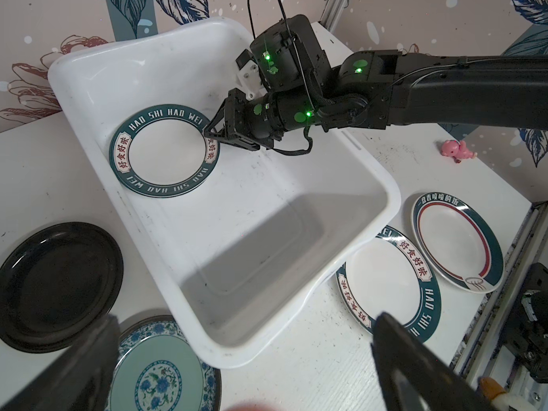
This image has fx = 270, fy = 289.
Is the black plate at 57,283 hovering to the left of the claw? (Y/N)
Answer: Y.
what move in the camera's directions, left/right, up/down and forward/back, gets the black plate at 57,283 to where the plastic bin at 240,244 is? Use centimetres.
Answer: Right: 24.2 centimeters, up: 2.9 centimeters, forward: 7.3 centimeters.
